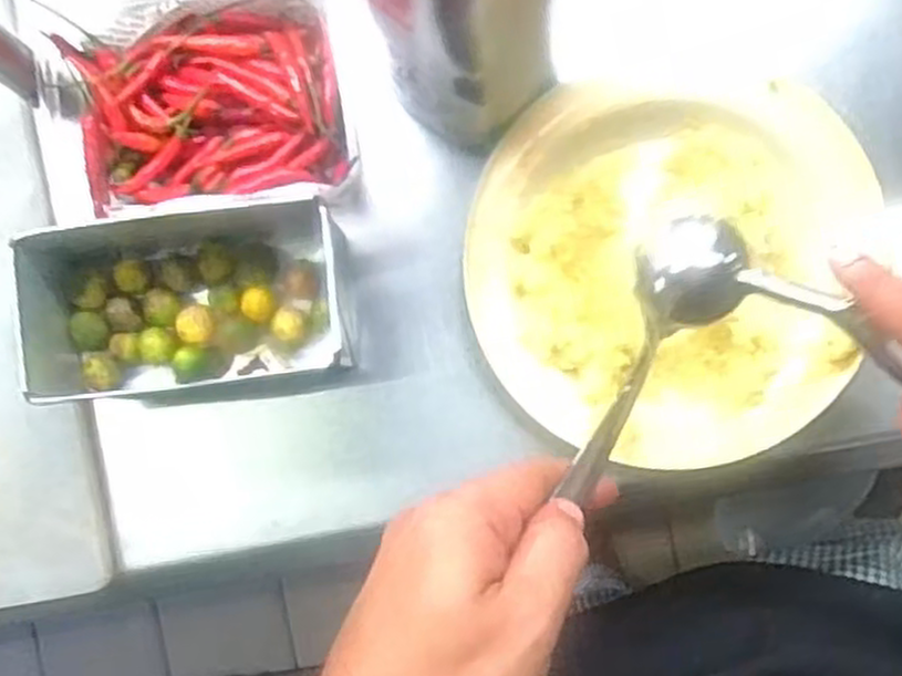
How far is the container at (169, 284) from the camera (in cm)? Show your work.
Edges: (16, 326), (347, 286)
True span ≈ 17.8 cm
Span in the image = sqrt((347 - 16)^2 + (326 - 286)^2) = 333 px
Focal length ≈ 870 px
Depth = focal length * true span / span in the image = 870 * 17.8 / 333 = 46.5 cm
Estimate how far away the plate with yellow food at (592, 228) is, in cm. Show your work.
Edges: (462, 246), (872, 243)
True span ≈ 20.9 cm
Span in the image = sqrt((872 - 462)^2 + (246 - 243)^2) = 410 px
Depth = focal length * true span / span in the image = 870 * 20.9 / 410 = 44.3 cm
